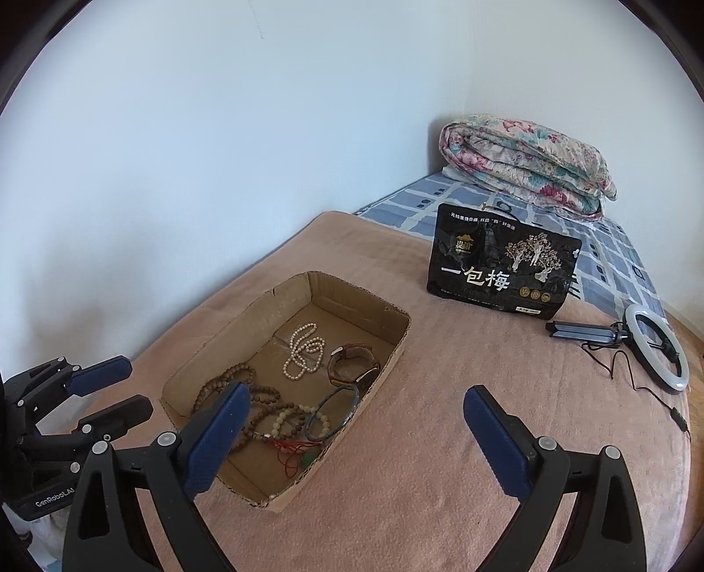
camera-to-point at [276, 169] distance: 47.3 centimeters
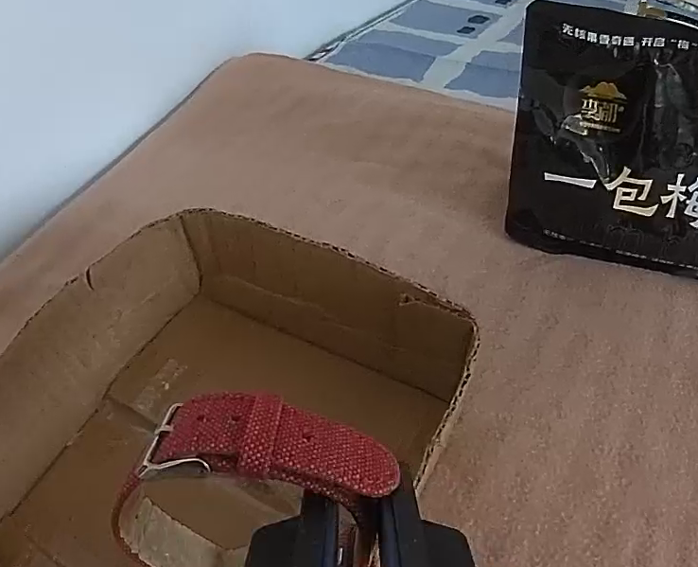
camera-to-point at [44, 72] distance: 36.2 centimeters
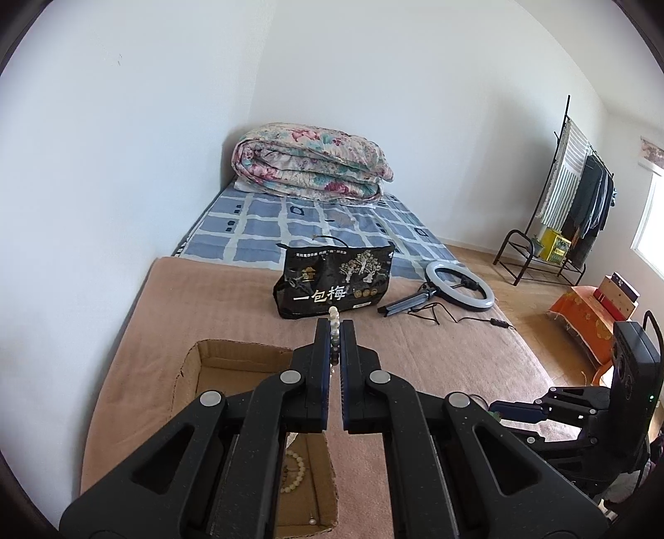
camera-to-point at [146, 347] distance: 32.2 centimeters
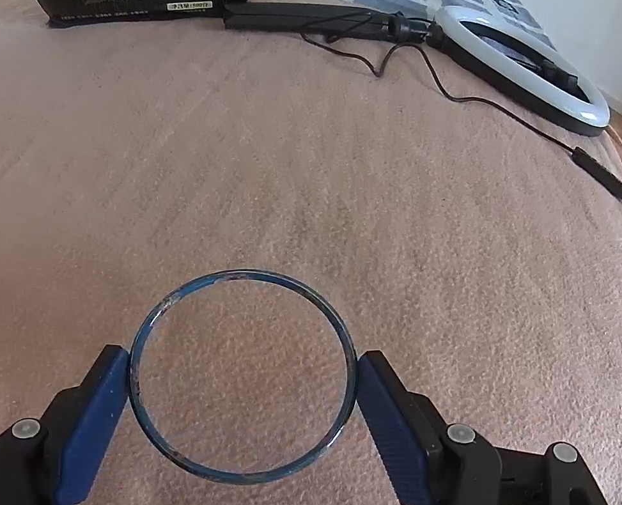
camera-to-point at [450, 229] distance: 22.3 centimeters
